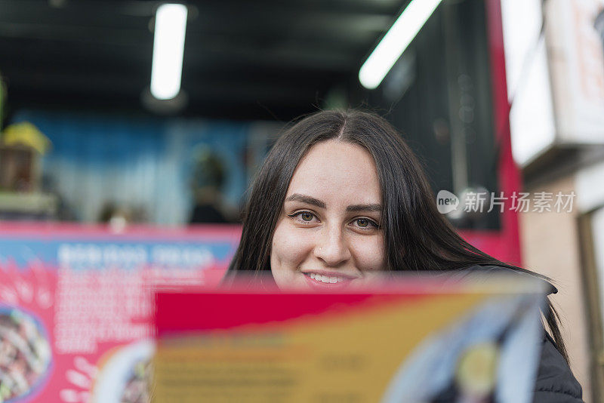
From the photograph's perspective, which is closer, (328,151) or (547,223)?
(328,151)

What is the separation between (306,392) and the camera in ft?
1.65

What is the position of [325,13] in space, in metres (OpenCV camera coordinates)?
(0.18, -1.43, 4.77)

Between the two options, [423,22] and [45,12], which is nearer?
[423,22]

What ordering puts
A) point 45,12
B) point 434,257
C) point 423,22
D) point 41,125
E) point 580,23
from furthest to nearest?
point 41,125 > point 45,12 > point 423,22 > point 580,23 > point 434,257

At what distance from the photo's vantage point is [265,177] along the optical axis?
128 cm

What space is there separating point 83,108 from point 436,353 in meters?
6.52

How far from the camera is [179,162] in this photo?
6680 millimetres

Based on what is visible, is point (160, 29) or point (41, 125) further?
point (41, 125)

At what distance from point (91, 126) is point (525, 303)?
6.55 m

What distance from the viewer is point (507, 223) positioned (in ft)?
7.95

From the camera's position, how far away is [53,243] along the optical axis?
2.21 m

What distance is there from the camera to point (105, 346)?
2.15 metres

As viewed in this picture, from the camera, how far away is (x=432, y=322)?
519mm

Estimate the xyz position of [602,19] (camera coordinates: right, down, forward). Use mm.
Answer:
(866, -525, 1804)

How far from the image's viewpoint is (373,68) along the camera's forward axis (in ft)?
16.3

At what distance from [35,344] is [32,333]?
37 mm

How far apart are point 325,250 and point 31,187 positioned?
7.44ft

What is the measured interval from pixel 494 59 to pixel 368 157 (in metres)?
1.96

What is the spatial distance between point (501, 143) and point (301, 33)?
2773 millimetres

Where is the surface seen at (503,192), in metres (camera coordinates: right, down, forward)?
(0.85, -0.04, 2.64)

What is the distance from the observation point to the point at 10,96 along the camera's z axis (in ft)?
20.3

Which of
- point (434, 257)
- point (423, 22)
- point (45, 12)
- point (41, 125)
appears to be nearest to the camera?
point (434, 257)
